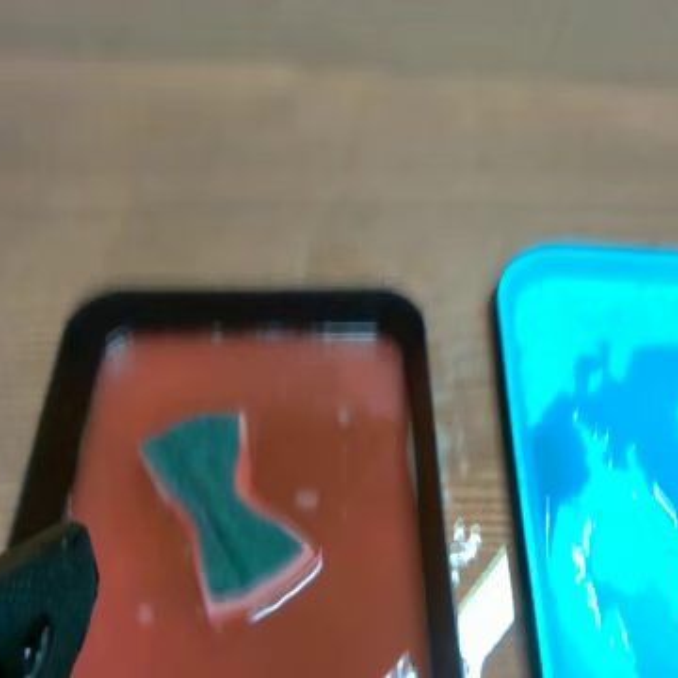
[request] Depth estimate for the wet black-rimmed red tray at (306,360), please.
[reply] 35.5 cm
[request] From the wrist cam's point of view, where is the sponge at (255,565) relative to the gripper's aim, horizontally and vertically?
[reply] 6.0 cm left / 13.2 cm down
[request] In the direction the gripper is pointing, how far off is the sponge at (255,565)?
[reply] 12.4 cm
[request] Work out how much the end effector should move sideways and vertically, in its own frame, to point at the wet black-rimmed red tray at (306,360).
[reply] 5.1 cm left / 9.5 cm down
